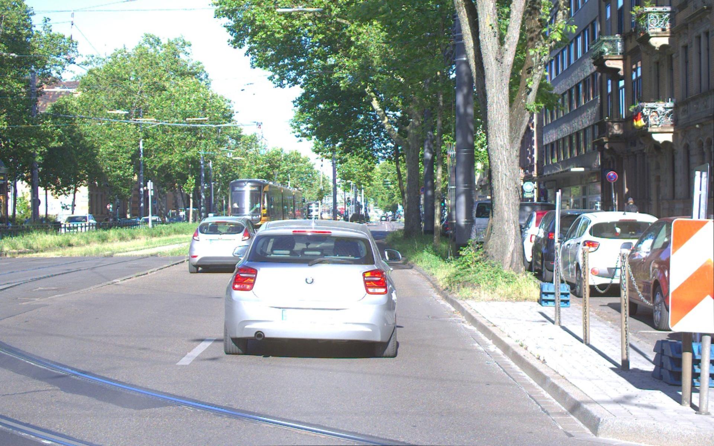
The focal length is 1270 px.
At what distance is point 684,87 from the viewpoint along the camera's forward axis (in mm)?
51174

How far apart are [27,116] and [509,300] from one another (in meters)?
64.5

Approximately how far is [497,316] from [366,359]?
480 centimetres

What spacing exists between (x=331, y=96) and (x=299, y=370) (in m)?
63.3

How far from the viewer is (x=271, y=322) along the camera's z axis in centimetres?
1196

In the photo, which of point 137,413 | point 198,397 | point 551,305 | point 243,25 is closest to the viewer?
point 137,413

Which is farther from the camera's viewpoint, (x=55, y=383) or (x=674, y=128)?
(x=674, y=128)

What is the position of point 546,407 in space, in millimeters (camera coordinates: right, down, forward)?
(1441, 1410, 9574)

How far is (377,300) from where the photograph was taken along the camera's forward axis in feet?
39.5

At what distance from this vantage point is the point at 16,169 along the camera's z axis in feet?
247

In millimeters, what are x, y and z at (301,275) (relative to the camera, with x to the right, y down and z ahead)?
(-504, 539, 12059)

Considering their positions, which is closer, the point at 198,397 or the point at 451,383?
the point at 198,397

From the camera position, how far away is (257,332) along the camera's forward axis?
478 inches

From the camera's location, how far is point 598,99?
235 feet

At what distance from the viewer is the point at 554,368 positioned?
1112 cm

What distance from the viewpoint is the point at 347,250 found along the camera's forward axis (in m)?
12.4

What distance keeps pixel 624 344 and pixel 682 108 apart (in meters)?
39.3

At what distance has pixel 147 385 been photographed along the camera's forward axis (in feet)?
34.3

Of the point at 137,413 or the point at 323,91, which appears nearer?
the point at 137,413

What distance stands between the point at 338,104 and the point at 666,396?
68427mm

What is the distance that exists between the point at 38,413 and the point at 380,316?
12.3 ft

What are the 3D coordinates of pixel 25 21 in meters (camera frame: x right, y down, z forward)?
(-18.32, -10.88, 70.82)

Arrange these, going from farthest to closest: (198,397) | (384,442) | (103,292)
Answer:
1. (103,292)
2. (198,397)
3. (384,442)
